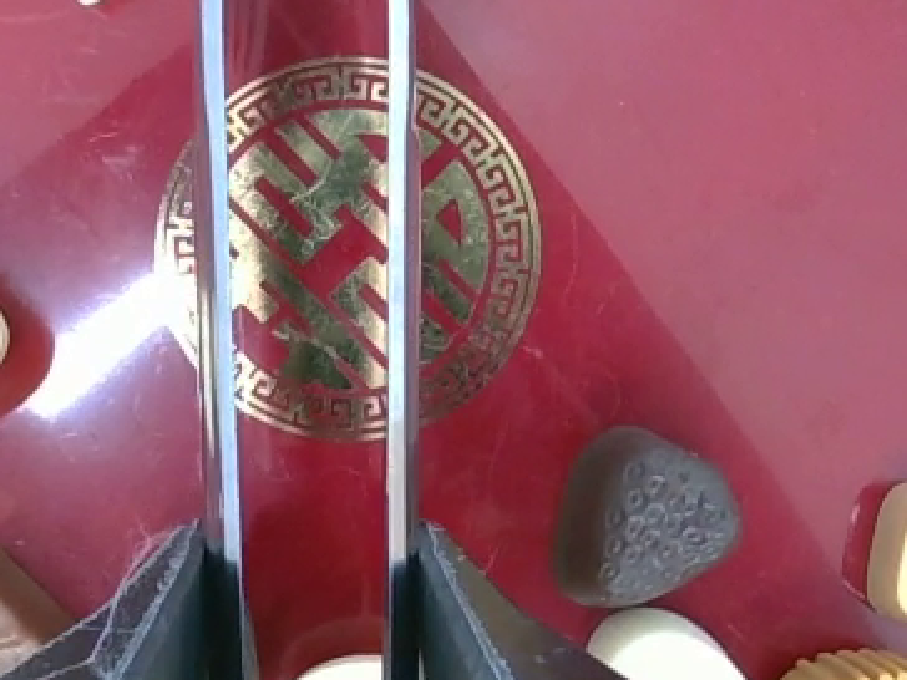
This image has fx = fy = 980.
Operator: If only the right half of the picture were blacked out, would the gold round emblem be mostly blacked out too?
Robot: no
Operator: If this photo were cropped to just its left half, would most of the red dish located at <773, 88> survive the crop?
Robot: no
Operator: With x increasing rightward, is the step dx from the gold round emblem to the image centre positive?
Robot: yes
